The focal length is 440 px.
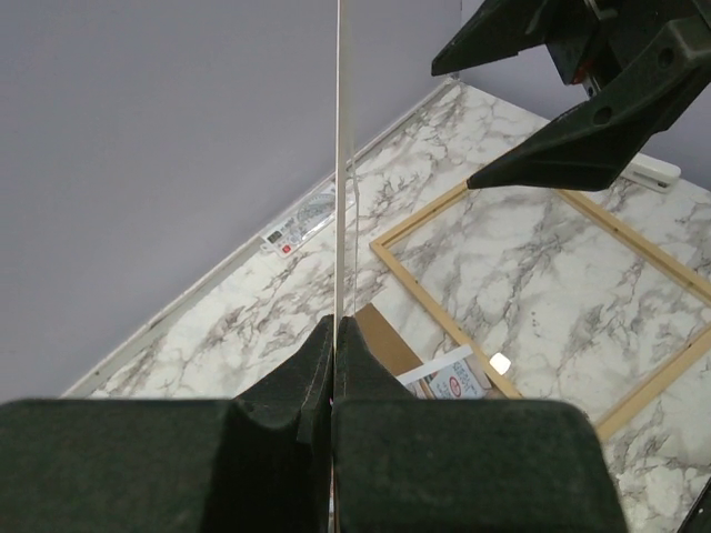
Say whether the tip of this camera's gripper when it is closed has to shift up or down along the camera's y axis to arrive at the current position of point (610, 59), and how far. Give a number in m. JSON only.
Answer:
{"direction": "up", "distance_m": 0.142}

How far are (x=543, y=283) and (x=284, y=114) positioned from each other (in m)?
0.492

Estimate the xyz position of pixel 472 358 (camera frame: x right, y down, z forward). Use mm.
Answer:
(161, 122, 617)

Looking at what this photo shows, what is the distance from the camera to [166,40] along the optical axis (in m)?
0.515

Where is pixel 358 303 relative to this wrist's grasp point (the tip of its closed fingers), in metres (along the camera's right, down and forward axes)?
(0.005, 0.033, 0.557)

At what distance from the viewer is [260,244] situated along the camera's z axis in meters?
0.800

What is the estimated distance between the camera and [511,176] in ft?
0.822

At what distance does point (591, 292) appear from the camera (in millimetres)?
655

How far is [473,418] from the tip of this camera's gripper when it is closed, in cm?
11.7

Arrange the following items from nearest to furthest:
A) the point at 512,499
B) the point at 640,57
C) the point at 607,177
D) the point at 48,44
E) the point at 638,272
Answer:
the point at 512,499 → the point at 640,57 → the point at 607,177 → the point at 48,44 → the point at 638,272

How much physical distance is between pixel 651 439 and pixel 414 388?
30.3cm

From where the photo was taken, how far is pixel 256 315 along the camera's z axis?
0.725 metres

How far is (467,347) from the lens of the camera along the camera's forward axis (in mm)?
627

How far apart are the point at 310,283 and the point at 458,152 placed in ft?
1.275

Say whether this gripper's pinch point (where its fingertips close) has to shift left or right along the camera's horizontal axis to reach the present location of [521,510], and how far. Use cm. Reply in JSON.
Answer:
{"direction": "right", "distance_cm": 1.8}

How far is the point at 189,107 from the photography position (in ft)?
1.917

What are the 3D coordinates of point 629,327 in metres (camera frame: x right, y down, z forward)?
(0.388, 0.079, 0.620)

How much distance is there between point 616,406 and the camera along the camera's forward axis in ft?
1.852

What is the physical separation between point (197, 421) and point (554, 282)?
2.341 feet

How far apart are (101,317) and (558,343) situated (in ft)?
2.273

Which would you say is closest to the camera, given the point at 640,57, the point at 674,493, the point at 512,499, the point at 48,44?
the point at 512,499

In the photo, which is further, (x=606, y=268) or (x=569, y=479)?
(x=606, y=268)

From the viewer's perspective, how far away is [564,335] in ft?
2.059

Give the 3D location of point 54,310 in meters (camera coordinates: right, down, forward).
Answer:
(-0.433, 0.055, 0.613)

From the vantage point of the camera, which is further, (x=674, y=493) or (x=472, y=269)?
(x=472, y=269)

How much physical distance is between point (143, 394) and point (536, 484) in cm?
76.1

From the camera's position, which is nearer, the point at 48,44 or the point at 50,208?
the point at 48,44
